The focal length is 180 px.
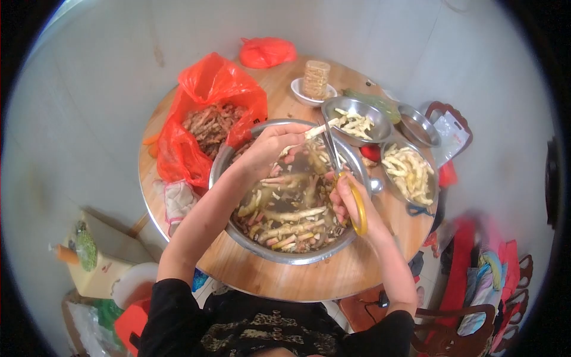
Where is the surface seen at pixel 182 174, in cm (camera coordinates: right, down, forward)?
(-25.7, -2.0, 43.8)

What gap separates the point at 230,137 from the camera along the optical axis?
430mm

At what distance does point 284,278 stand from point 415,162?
500 millimetres

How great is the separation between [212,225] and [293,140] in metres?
0.204

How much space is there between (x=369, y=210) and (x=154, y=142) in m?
0.636

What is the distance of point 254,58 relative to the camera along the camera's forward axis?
803 millimetres

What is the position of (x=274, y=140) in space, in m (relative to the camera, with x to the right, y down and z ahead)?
(-0.008, -0.067, 0.287)

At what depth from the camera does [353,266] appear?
41.4 cm

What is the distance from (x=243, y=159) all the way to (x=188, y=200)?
0.748 ft

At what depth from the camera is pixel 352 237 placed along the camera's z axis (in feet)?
1.115

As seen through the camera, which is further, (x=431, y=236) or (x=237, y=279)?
(x=431, y=236)

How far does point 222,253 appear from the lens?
15.82 inches

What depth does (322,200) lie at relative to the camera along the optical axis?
0.407m

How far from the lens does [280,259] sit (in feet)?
1.033

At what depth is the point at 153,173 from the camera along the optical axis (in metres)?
0.493

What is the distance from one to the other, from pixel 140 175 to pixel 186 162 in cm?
23.1

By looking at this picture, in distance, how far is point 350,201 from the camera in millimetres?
274

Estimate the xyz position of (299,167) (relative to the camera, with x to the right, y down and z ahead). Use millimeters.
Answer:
(49, -36, 446)

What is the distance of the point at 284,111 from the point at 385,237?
56.9cm
